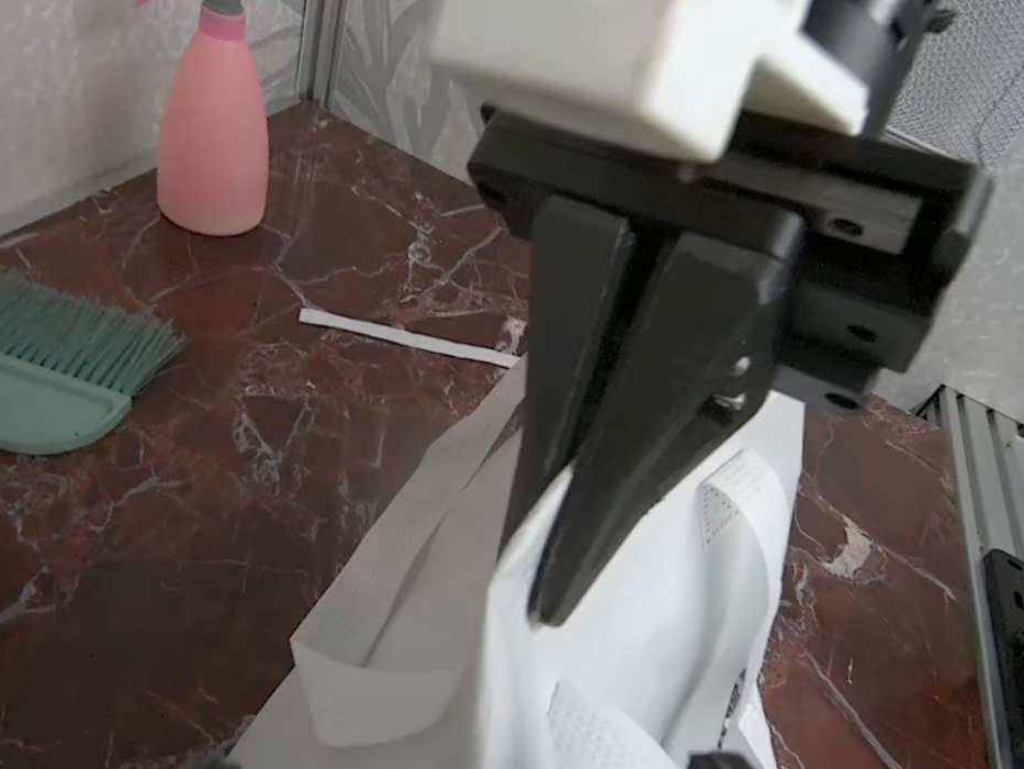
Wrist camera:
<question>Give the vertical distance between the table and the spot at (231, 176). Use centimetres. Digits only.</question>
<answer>5</answer>
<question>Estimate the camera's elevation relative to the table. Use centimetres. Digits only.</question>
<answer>34</answer>
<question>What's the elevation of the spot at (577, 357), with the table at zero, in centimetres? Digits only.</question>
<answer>26</answer>
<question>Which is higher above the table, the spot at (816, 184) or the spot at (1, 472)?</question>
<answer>spot at (816, 184)</answer>
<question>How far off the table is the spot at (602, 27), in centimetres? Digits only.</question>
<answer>32</answer>
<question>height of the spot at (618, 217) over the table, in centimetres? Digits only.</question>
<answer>28</answer>
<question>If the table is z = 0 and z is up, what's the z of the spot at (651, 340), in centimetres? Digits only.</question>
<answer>27</answer>
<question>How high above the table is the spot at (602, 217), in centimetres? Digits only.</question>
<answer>28</answer>
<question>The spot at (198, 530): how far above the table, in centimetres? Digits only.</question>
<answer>0</answer>
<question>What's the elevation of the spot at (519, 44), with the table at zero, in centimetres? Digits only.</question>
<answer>32</answer>
